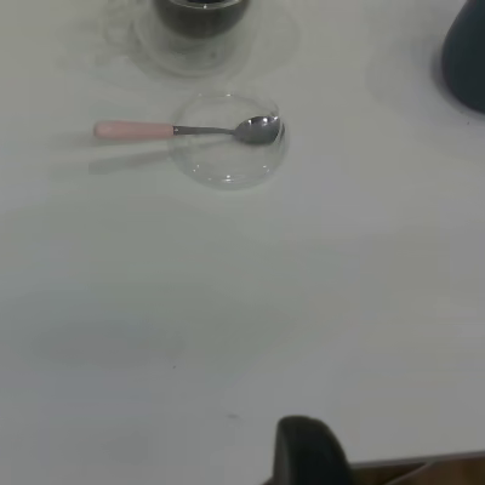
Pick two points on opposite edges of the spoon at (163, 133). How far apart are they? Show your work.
Actual size ~ 13.8 cm
Opposite edges: (96, 136), (279, 129)
Size in pixels = sqrt((279 - 96)**2 + (136 - 129)**2) = 183 px
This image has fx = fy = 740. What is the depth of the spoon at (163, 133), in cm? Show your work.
Depth = focal length * actual size / size in pixels = 740 * 13.8 / 183 = 55.8 cm
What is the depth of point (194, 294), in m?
0.508
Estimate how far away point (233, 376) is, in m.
0.483
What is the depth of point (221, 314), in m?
0.502
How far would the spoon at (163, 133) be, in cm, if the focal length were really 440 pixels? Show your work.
Depth = focal length * actual size / size in pixels = 440 * 13.8 / 183 = 33.2 cm
